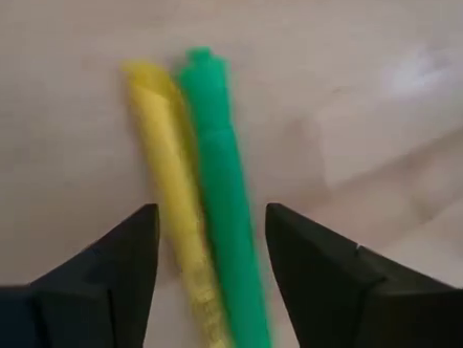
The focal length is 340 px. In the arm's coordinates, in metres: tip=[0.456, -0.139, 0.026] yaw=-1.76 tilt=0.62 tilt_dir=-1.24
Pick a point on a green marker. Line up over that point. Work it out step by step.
Green marker: pixel (225, 197)
Going straight down, the gripper lands at: (187, 212)
Gap right in the image ≈ 0.013 m
Gap up in the image ≈ 0.005 m
Image right, in the arm's axes = (cos(yaw), sin(yaw)) = (cos(-1.76), sin(-1.76)) = (-0.188, -0.982)
Image up, in the arm's axes = (-sin(yaw), cos(yaw)) = (0.982, -0.188)
Move = gap right × image right + gap up × image up = 0.013 × (-0.188, -0.982) + 0.005 × (0.982, -0.188) = (0.002, -0.014) m
Goal = tip + move = (0.456, -0.139) + (0.002, -0.014) = (0.458, -0.153) m
Distance to move = √(0.002² + (-0.014)²) = 0.014 m
Lined up before moving (within 0.02 m)? 0.014 < 0.02, so yes
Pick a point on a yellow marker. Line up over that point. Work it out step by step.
Yellow marker: pixel (173, 197)
Going straight down, the gripper lands at: (187, 212)
Gap right in the image ≈ -0.005 m
Gap up in the image ≈ 0.005 m
Image right, in the arm's axes = (cos(yaw), sin(yaw)) = (cos(-1.76), sin(-1.76)) = (-0.188, -0.982)
Image up, in the arm's axes = (-sin(yaw), cos(yaw)) = (0.982, -0.188)
Move = gap right × image right + gap up × image up = -0.005 × (-0.188, -0.982) + 0.005 × (0.982, -0.188) = (0.006, 0.004) m
Goal = tip + move = (0.456, -0.139) + (0.006, 0.004) = (0.462, -0.135) m
Distance to move = √(0.006² + 0.004²) = 0.007 m
Lined up before moving (within 0.02 m)? 0.007 < 0.02, so yes
